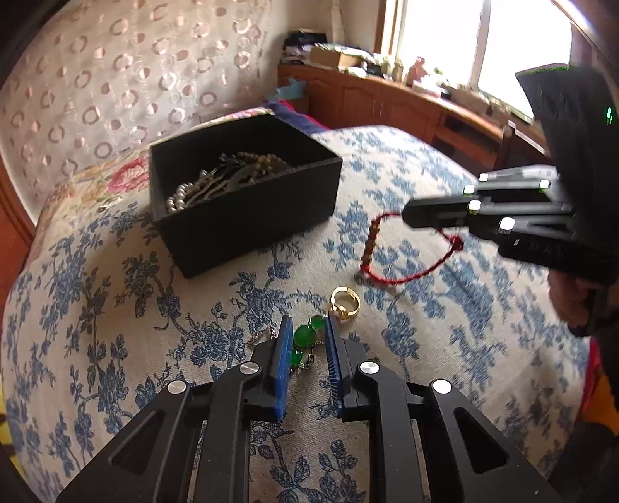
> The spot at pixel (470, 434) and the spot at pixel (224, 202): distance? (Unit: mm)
151 mm
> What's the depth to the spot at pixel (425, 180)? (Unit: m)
0.255 m
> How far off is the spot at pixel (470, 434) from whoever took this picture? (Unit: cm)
4.4 cm
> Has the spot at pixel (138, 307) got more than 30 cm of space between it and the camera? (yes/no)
No
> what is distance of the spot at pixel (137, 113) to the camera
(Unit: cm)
116.6 cm
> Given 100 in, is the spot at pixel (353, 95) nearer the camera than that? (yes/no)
Yes
